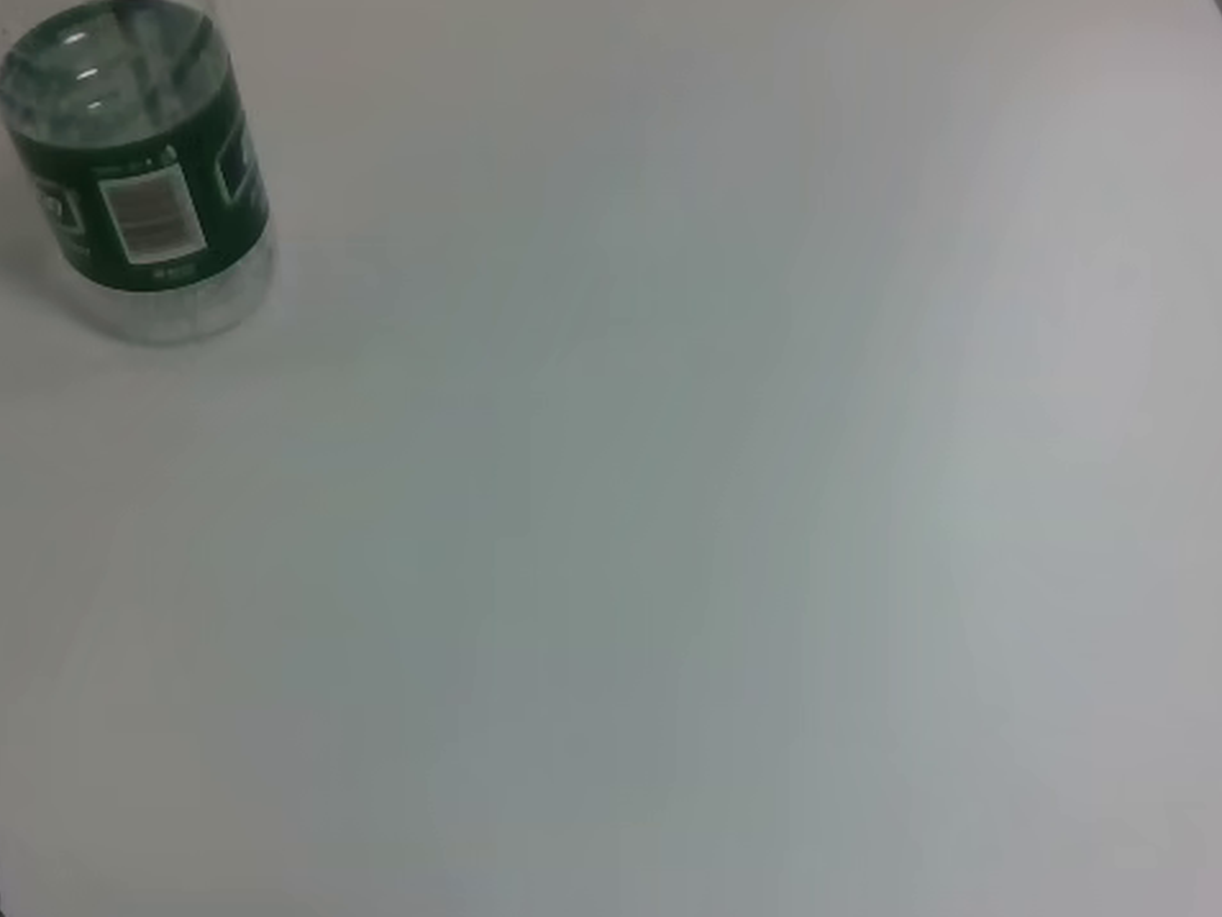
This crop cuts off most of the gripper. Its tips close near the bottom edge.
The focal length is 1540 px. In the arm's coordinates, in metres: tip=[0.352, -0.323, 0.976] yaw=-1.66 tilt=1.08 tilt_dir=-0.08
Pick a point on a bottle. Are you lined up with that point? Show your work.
Bottle: pixel (88, 14)
Spot straight below the gripper: below the picture
Error right in the picture ≈ -0.129 m
Error up in the picture ≈ 0.278 m
Picture right, in the arm's axes = (cos(yaw), sin(yaw)) = (cos(-1.66), sin(-1.66)) = (-0.089, -0.996)
Picture up, in the arm's axes = (-sin(yaw), cos(yaw)) = (0.996, -0.089)
Move = error right × picture right + error up × picture up = -0.129 × (-0.089, -0.996) + 0.278 × (0.996, -0.089) = (0.288, 0.104) m
New position = tip + move = (0.352, -0.323) + (0.288, 0.104) = (0.640, -0.219) m
Distance to move = √(0.288² + 0.104²) = 0.306 m
Lined up (within 0.02 m)? 0.306 ≥ 0.02, so no
